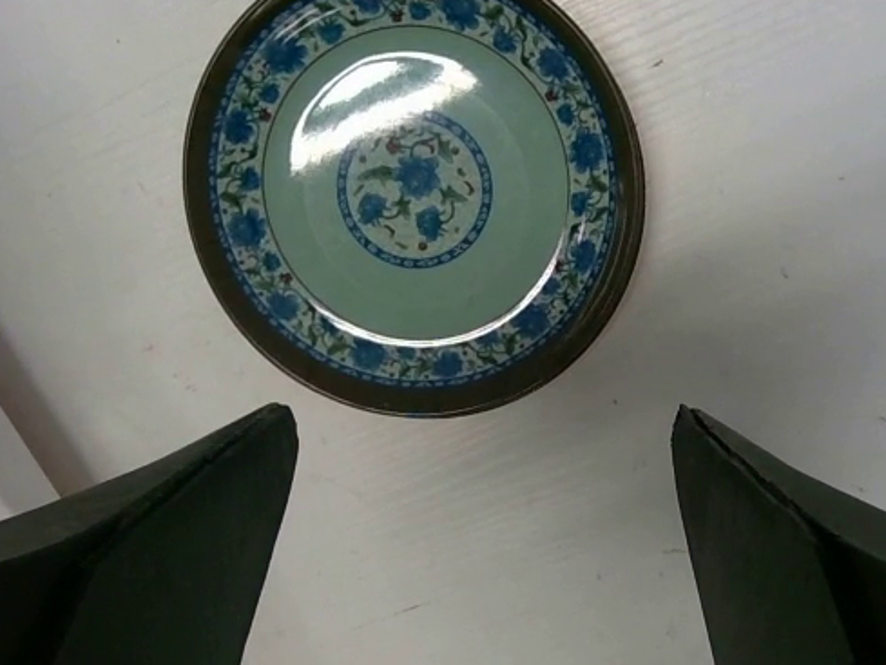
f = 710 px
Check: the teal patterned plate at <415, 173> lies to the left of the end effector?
yes
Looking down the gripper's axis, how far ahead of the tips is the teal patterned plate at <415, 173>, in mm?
118 mm
